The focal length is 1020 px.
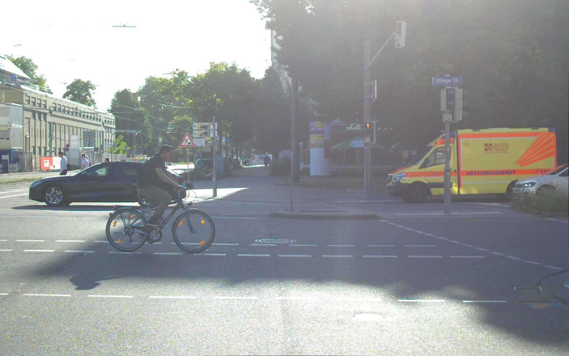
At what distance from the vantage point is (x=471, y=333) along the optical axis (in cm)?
959

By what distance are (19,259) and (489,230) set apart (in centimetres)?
1018

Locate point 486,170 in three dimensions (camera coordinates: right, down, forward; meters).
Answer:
(7.45, -0.13, 37.13)

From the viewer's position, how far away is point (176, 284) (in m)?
12.7

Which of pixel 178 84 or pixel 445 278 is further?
pixel 178 84

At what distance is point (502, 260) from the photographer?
16.2 meters

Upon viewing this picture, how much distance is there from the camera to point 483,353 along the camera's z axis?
27.8 ft

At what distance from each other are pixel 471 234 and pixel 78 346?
13.3 meters

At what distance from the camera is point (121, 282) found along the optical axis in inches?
504

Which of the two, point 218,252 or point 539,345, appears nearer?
point 539,345

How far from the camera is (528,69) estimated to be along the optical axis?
42540mm

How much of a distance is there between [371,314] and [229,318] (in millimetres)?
1510

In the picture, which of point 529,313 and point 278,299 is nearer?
point 529,313

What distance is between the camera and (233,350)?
8.53 m

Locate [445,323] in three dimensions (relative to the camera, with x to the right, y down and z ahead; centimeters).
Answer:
(161, 147, 1005)

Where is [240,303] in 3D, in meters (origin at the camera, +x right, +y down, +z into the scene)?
(-0.46, 1.40, 11.02)

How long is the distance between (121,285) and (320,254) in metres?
4.96

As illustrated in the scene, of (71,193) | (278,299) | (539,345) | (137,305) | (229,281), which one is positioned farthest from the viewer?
(71,193)

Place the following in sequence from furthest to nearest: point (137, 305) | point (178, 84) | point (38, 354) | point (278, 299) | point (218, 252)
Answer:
point (178, 84) > point (218, 252) > point (278, 299) > point (137, 305) > point (38, 354)

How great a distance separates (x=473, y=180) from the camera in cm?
3724

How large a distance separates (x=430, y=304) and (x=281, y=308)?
1.74m

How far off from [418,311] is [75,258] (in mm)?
6471

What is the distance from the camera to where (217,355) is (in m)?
8.18
